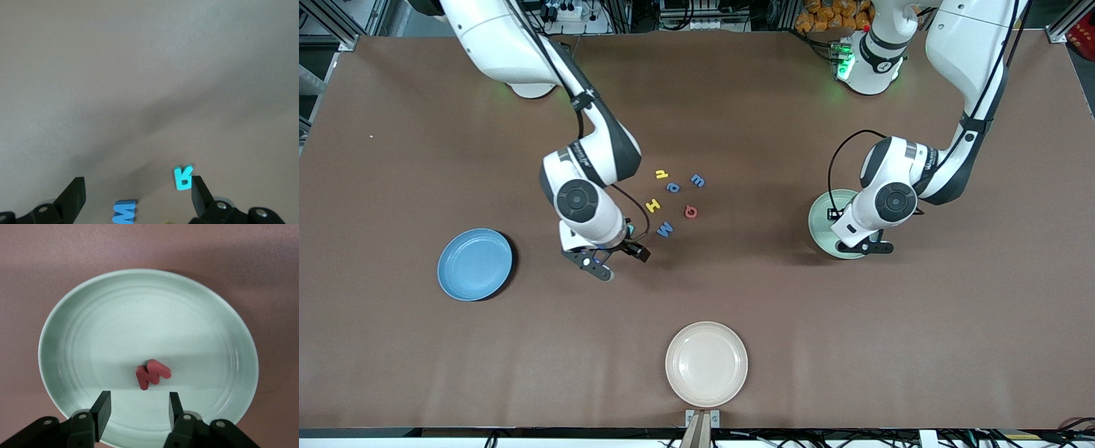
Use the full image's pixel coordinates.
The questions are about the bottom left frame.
### camera to the spot at (150, 249) distance pls
Tell me briefly.
About 0.146 metres from the camera.

### Give the 3D distance separating the green plate at (66, 317) and the spot at (27, 416). Tell me briefly.
Around 0.179 metres, point to point.

### For the spot at (216, 278) and the spot at (41, 394), which is farther from the camera? Tell me briefly.
Looks like the spot at (41, 394).

### Tell me: the spot at (27, 416) or the green plate at (66, 317), which is nearer the camera? Tell me briefly.
The closer one is the green plate at (66, 317).

### Range to the spot at (236, 249)? Tell me briefly.
Roughly 0.139 metres from the viewpoint.

### Work out how far the spot at (224, 297) is from the camera's viewpoint. Tell me briefly.
I'd say 0.155 metres.

### Need depth of the spot at (133, 255) from the camera. Tell me briefly.
0.149 metres or so.

